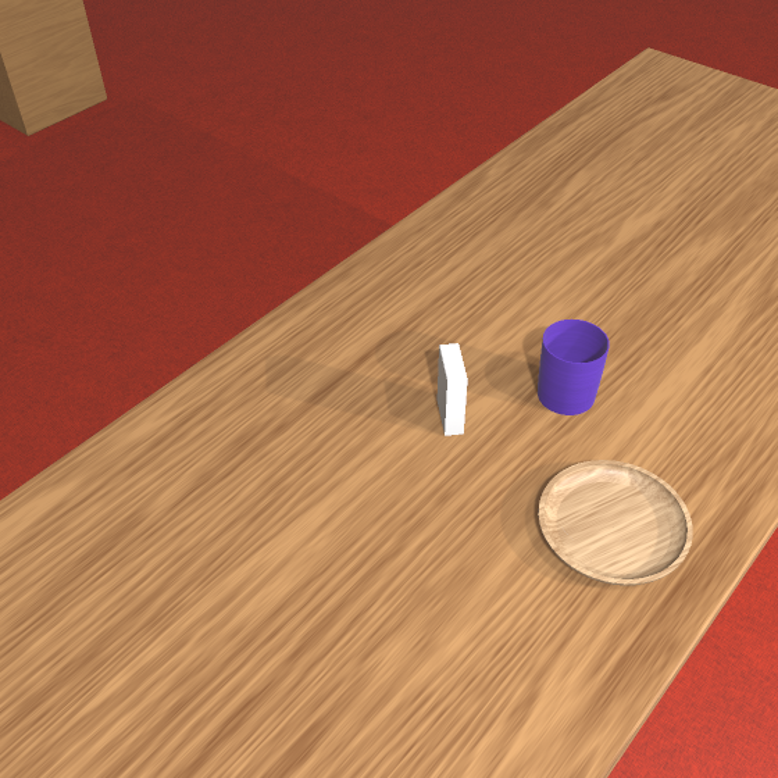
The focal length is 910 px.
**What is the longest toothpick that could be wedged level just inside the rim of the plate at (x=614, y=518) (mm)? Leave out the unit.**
122

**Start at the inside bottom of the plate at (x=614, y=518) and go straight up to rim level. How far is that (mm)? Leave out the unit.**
11

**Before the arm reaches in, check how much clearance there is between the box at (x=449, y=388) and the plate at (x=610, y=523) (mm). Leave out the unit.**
101

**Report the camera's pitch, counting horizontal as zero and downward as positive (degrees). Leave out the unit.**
46

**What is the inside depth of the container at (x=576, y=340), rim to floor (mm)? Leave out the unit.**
68

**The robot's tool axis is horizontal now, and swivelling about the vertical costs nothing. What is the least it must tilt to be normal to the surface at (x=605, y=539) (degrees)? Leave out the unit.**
90

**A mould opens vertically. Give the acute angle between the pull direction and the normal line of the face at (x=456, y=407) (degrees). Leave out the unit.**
90

